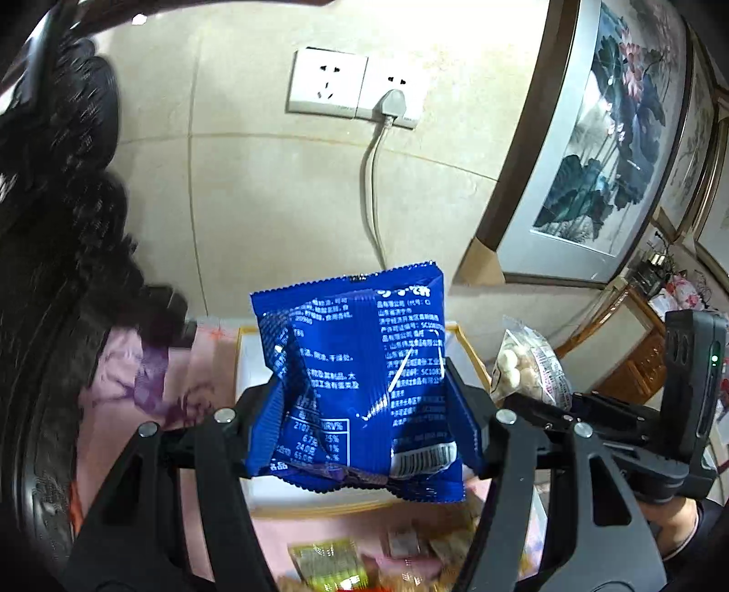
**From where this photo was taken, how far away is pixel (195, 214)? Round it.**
~35cm

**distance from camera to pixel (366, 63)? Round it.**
~26cm

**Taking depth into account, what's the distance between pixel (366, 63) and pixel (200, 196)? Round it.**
~28cm

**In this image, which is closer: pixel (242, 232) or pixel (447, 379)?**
pixel (447, 379)

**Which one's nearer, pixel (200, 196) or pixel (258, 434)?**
pixel (258, 434)

